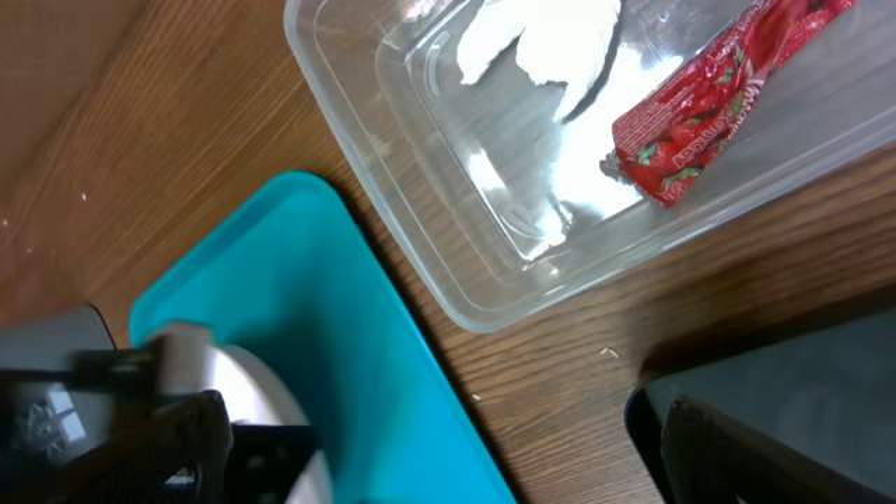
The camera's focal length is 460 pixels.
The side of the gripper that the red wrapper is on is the right.
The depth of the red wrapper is 0.216 m.
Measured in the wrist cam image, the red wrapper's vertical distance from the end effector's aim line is 0.032 m up.
